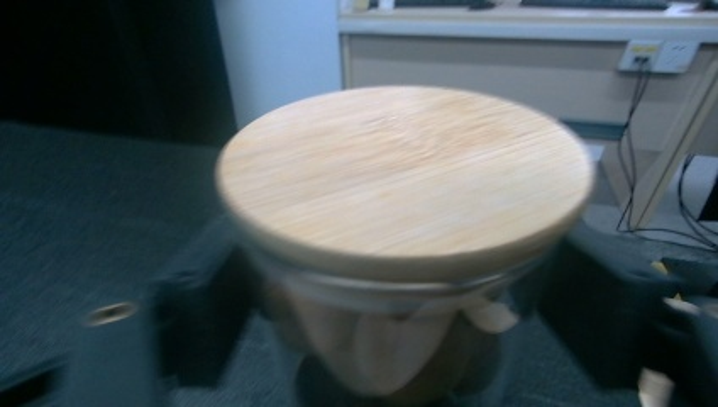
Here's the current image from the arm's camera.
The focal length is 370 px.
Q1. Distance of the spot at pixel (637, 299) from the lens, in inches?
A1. 2.6in

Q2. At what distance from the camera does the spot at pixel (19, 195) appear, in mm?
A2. 251mm

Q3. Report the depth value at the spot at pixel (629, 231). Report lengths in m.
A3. 1.435m

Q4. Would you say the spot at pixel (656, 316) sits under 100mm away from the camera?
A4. yes

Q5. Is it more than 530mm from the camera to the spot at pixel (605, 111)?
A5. yes

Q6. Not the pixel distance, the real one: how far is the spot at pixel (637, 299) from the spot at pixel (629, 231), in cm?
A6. 170.5cm

